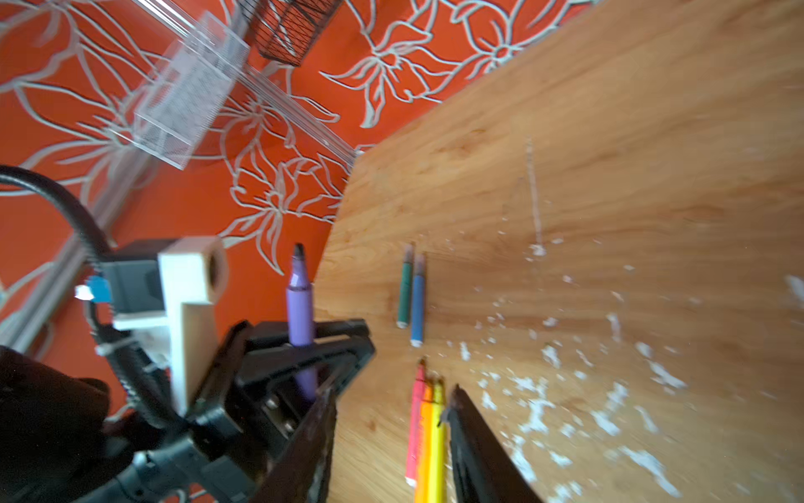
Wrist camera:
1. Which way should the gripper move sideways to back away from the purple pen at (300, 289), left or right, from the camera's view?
Right
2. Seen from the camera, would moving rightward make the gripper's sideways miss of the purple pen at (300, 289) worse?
Yes
